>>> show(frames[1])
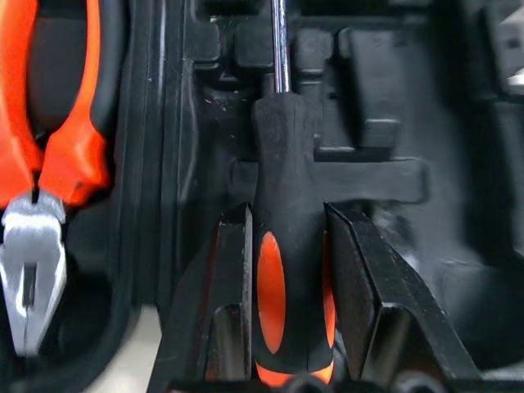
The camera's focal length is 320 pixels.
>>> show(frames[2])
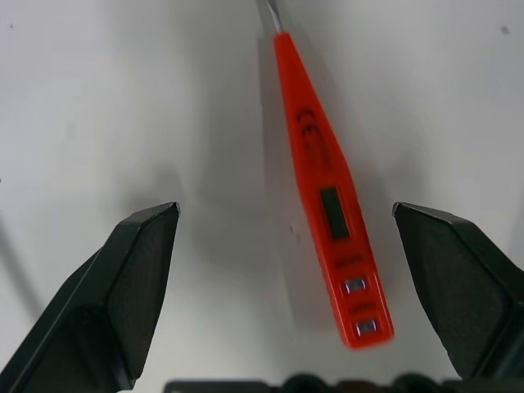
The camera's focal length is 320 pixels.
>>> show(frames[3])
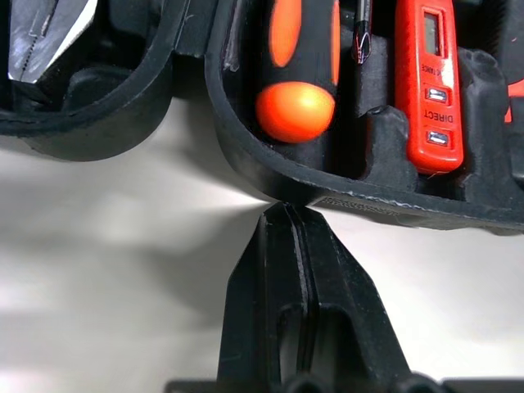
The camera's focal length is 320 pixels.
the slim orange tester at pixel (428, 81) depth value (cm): 9.4
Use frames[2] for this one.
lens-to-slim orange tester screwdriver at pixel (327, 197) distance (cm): 9.8
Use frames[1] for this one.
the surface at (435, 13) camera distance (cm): 13.9
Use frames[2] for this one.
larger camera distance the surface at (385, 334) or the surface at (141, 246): surface at (385, 334)
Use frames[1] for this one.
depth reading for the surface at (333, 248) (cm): 8.3
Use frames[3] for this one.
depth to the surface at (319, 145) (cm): 9.4
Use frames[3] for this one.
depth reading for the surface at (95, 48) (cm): 8.9
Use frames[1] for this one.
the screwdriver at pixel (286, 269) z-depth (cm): 8.2
